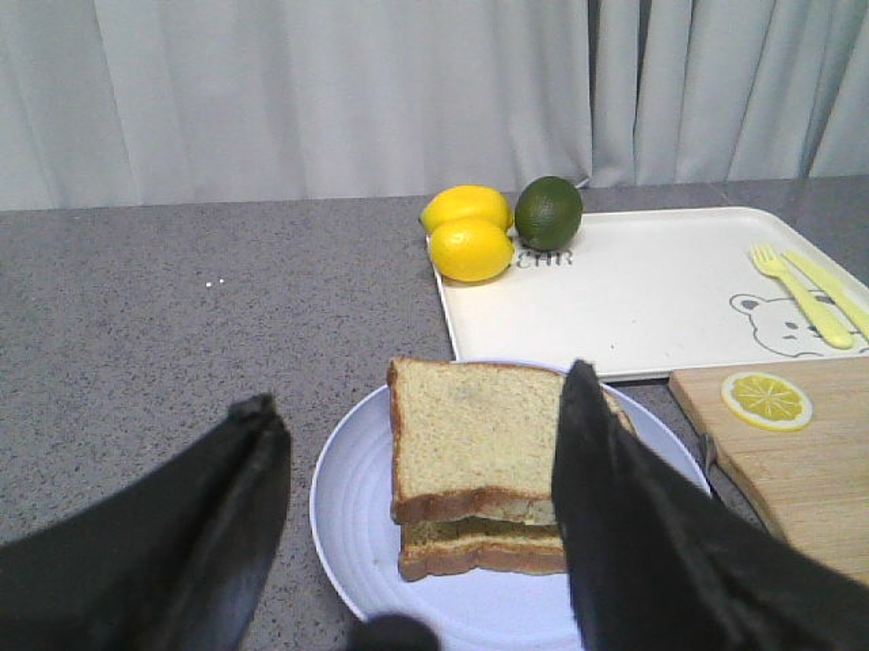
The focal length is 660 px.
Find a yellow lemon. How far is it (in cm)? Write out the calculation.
Pixel: (471, 250)
Opposite edges: (429, 250), (512, 250)
Span in pixels = 512 - 429 = 83 px
True span ≈ 7.5 cm
Depth = focal length · true span / span in pixels = 660 · 7.5 / 83 = 59.6 cm
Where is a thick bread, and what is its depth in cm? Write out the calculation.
Pixel: (436, 548)
Opposite edges: (480, 518), (482, 568)
Span in pixels = √((482 - 480)² + (568 - 518)²) = 50 px
True span ≈ 2.7 cm
Depth = focal length · true span / span in pixels = 660 · 2.7 / 50 = 35.6 cm
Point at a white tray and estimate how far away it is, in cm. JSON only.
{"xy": [656, 292], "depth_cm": 60.6}
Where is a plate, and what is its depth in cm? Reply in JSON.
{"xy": [478, 609], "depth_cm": 34.7}
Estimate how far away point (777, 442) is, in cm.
42.7
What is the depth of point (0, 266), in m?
0.641
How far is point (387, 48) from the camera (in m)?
0.699
